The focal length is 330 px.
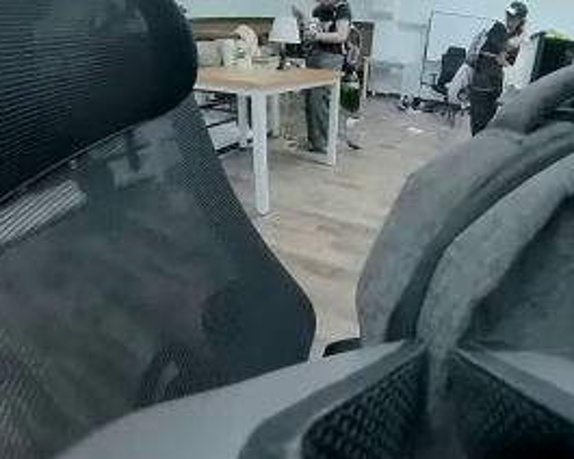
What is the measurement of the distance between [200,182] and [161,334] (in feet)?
0.634

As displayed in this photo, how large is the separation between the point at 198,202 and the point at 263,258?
0.128 metres

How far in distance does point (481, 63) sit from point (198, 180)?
2.884m

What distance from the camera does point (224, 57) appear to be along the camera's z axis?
2.371 metres

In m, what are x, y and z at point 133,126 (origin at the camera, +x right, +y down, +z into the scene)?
(-0.173, -0.104, 0.366)

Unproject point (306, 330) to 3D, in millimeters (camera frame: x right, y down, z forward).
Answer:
(27, 168, 563)

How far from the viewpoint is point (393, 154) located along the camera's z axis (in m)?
3.012

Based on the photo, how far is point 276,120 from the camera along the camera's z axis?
11.413 feet

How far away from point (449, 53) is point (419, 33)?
0.781 m

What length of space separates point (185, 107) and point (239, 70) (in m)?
1.859

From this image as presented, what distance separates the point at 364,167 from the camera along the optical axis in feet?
8.958

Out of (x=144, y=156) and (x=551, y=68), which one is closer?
(x=144, y=156)

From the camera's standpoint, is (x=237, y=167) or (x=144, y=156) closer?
(x=144, y=156)

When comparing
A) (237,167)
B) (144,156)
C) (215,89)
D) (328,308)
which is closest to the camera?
(144,156)

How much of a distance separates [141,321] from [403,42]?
21.030ft

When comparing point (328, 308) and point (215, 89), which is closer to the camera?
point (328, 308)

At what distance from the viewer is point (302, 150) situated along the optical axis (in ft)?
10.240

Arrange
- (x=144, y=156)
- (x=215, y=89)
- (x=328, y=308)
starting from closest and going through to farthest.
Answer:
(x=144, y=156) < (x=328, y=308) < (x=215, y=89)

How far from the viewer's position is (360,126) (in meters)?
3.942

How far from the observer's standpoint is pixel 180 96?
38.4 cm

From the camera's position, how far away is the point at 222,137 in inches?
127.47

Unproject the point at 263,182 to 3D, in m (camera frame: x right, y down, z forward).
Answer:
(-0.141, -0.263, 1.955)

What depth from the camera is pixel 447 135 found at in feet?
12.061
